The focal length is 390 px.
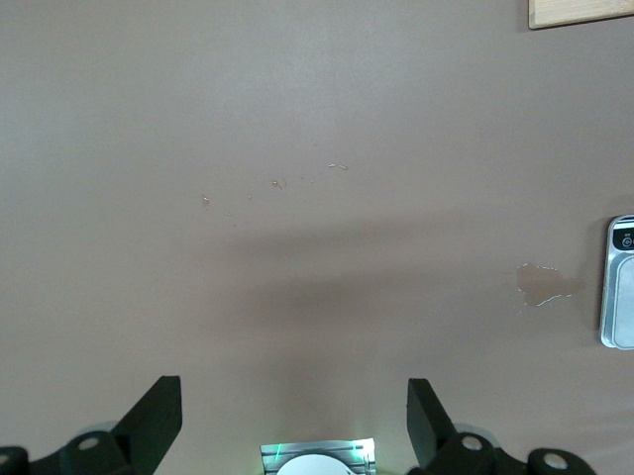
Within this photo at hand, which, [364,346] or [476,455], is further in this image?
[364,346]

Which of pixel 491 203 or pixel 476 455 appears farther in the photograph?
pixel 491 203

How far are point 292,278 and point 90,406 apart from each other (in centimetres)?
41.9

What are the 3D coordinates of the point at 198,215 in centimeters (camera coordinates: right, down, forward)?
(-17.5, -3.8, 55.4)

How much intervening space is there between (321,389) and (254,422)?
13.2 cm

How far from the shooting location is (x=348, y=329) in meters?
0.59

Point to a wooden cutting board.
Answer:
(580, 10)

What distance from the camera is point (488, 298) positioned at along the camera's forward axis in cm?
57.8

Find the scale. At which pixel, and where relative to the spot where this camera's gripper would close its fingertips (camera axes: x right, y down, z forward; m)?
(619, 287), offset (0.431, 0.002, 0.370)

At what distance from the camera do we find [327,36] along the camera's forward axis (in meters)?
0.49

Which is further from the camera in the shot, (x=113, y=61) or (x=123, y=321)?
(x=123, y=321)

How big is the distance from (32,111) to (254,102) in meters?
0.31

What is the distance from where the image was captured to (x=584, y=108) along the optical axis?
1.656 ft

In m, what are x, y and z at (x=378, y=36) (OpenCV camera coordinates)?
(0.075, -0.263, 0.487)

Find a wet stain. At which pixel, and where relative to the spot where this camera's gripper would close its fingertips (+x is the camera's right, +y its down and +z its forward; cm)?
[543, 283], offset (34.4, 0.0, 40.5)

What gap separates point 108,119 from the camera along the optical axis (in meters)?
0.52

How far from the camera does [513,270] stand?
566mm

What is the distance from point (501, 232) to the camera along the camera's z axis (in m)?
0.55

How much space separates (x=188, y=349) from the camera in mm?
611

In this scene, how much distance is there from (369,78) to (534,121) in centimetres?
23.0
